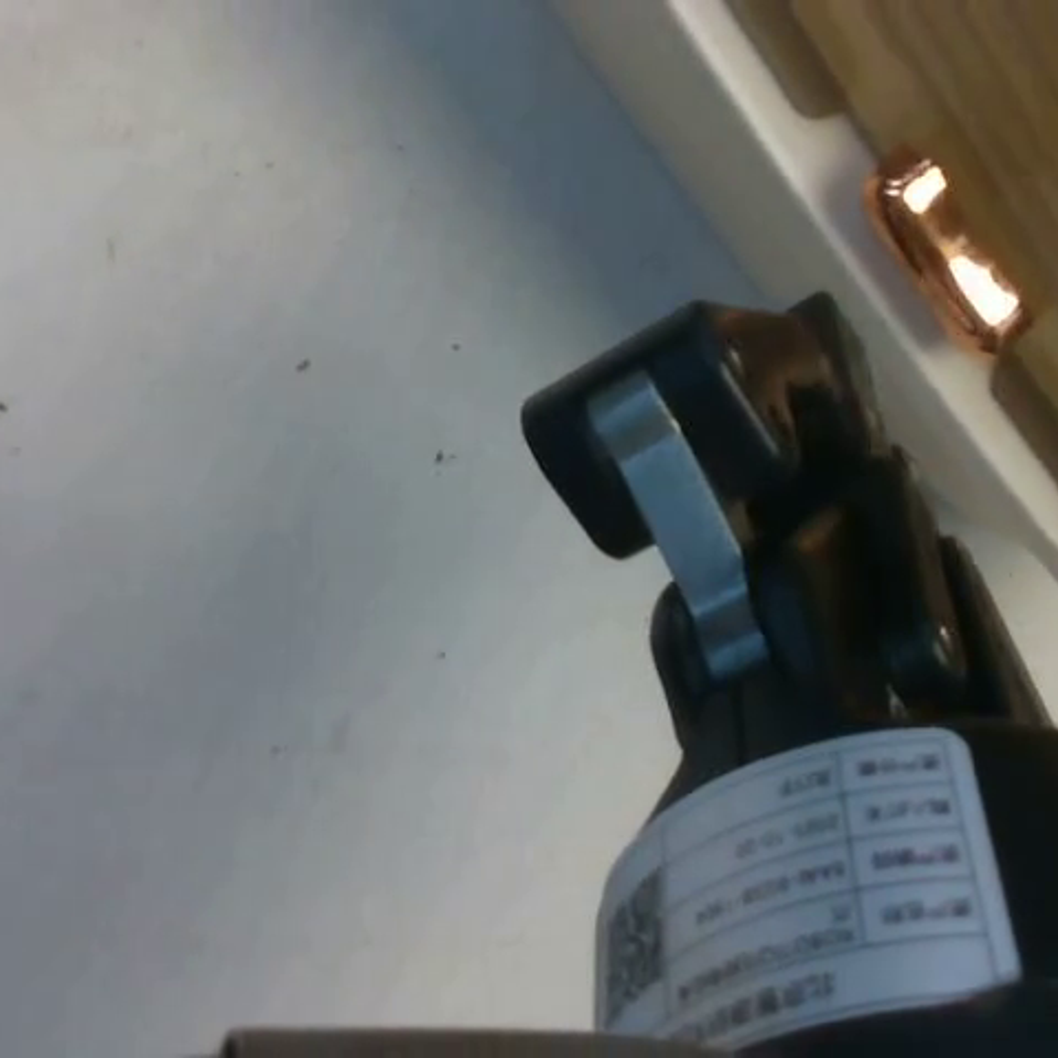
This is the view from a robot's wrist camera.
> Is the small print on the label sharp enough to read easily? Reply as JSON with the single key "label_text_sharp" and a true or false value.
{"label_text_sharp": false}
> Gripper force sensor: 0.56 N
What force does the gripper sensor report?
0.56 N
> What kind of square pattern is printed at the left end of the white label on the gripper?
A QR-style code
> Do you know how wide the small copper handle near x=942, y=252 is? (in metres)
Just about 0.011 meters.
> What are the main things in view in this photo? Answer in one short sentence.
A black gripper with a white label, a pale speckled surface with a raised white edge, a shiny copper-coloured piece and a brown wood-like surface are in view.
